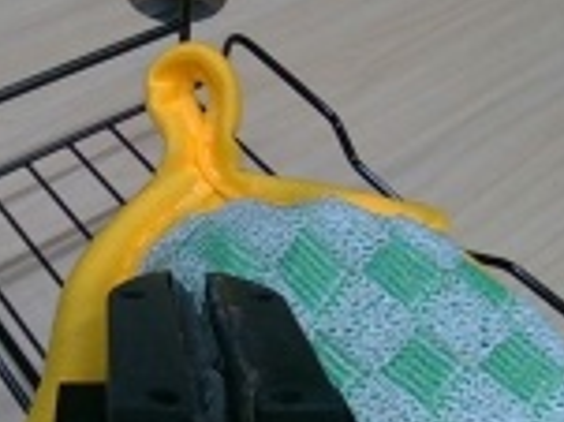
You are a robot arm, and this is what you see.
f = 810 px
the spot at pixel (x=468, y=199) depth value = 0.348 m
distance from the spot at pixel (x=521, y=274) to the spot at pixel (x=106, y=181) = 0.159 m
far object the spot at pixel (x=502, y=225) vs the spot at pixel (x=181, y=360) = the spot at pixel (x=502, y=225)
further back: the spot at pixel (x=248, y=267) or the spot at pixel (x=521, y=274) = the spot at pixel (x=521, y=274)
the spot at pixel (x=319, y=158)–the spot at pixel (x=502, y=225) distance = 0.076 m
distance from the spot at pixel (x=181, y=360) to the spot at pixel (x=468, y=199) = 0.273 m
